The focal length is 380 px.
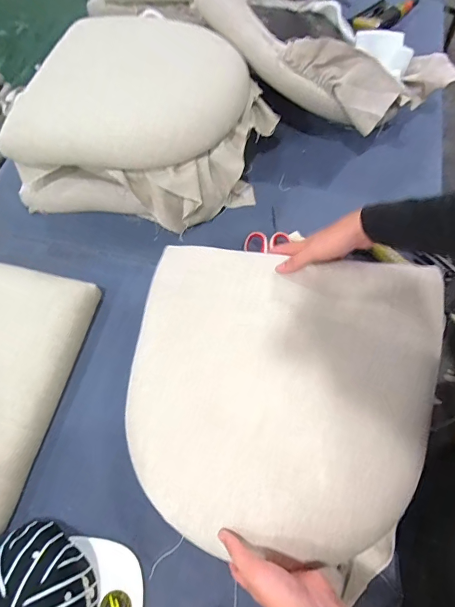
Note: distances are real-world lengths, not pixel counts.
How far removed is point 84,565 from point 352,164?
0.987 m

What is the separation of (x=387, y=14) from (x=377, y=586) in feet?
4.732

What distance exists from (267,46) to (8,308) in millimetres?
761

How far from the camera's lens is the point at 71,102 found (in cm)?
72.1

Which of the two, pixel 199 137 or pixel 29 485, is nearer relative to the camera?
pixel 29 485

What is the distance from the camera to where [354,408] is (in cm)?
52.7

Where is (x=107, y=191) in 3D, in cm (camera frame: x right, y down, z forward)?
(-26.9, -24.8, 85.3)

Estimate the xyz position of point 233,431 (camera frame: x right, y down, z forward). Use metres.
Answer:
(0.009, 0.182, 0.534)

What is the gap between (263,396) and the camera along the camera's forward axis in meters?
0.549

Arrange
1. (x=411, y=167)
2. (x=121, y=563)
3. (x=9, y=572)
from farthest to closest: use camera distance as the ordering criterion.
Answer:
(x=411, y=167) → (x=121, y=563) → (x=9, y=572)

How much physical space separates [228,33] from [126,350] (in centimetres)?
72.8

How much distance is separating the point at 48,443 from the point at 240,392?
1.143 feet

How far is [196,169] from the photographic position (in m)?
0.774

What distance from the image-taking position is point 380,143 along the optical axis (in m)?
0.963

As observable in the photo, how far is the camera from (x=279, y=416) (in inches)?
21.16

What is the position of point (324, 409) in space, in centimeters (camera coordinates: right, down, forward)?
(13.5, 14.8, 53.3)

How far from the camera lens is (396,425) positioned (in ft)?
1.678

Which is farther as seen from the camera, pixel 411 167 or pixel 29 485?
pixel 411 167

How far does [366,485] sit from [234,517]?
7.06 inches

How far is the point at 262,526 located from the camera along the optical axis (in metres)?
0.496

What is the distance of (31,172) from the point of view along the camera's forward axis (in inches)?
31.50

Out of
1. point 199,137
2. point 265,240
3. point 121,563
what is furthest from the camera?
point 265,240

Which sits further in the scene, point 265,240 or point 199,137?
point 265,240
